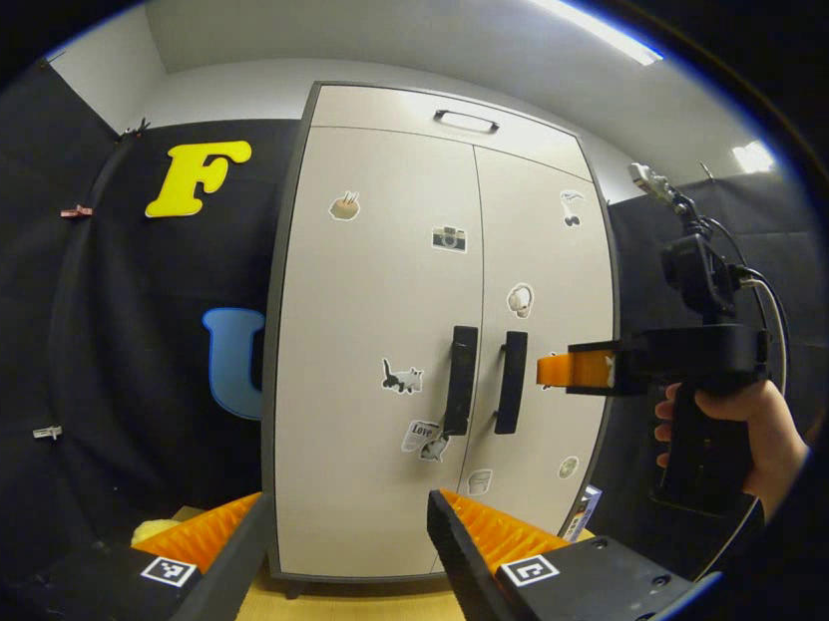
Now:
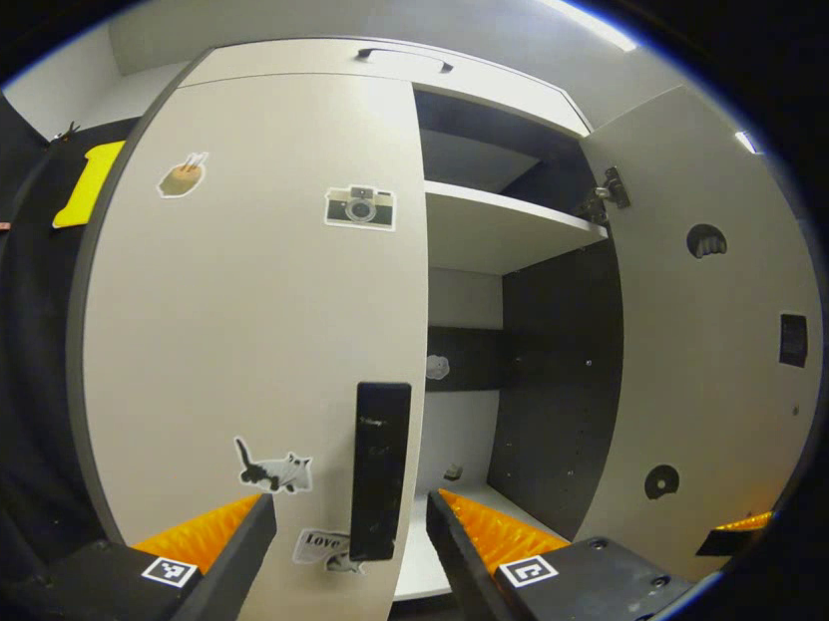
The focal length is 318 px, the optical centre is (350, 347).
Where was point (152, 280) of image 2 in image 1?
[334, 269]
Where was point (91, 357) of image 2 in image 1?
[286, 312]
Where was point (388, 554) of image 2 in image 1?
[464, 428]
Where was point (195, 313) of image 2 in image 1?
[364, 290]
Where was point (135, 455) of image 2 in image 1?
[312, 373]
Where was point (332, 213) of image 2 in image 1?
[435, 241]
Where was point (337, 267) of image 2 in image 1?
[439, 271]
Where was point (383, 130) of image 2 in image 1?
[459, 188]
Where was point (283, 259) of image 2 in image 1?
[412, 265]
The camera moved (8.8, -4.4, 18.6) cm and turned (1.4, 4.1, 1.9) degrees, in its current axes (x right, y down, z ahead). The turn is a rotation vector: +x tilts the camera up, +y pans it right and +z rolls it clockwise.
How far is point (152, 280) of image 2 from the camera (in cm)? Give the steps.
Same point in image 1: (334, 269)
Lens distortion: too large to triangulate
Depth by eye: about 18.5 cm
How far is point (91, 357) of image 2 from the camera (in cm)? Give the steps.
Same point in image 1: (286, 312)
Lens distortion: too large to triangulate
Depth by eye: about 17.9 cm
